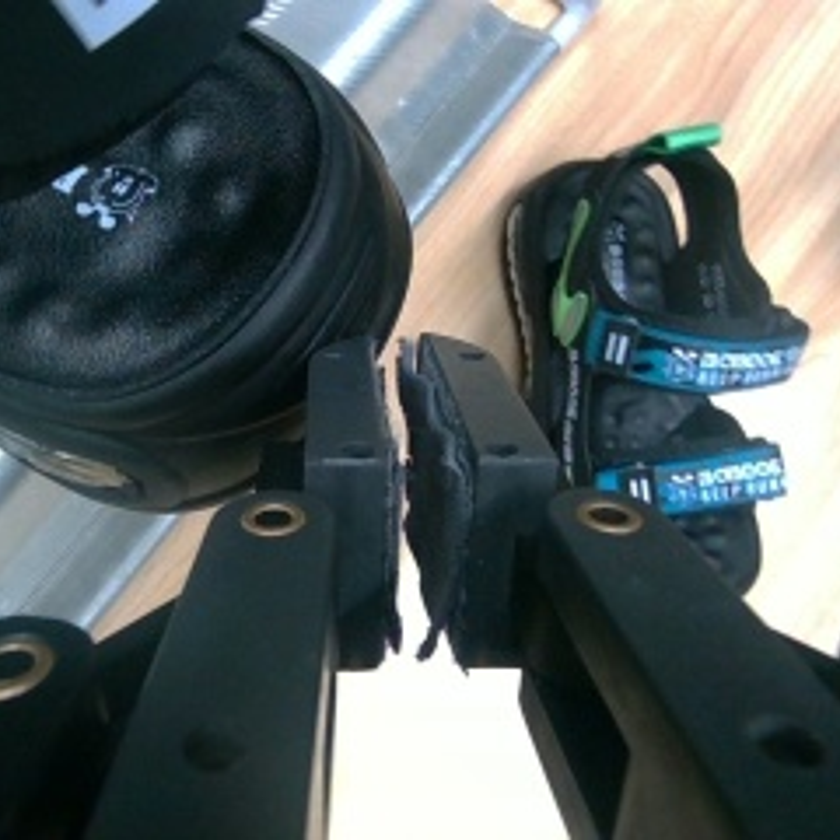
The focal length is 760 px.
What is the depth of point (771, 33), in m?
0.37
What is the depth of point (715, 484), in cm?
26.6
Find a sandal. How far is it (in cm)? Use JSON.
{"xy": [656, 327], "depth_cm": 24.8}
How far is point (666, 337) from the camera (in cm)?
24.7
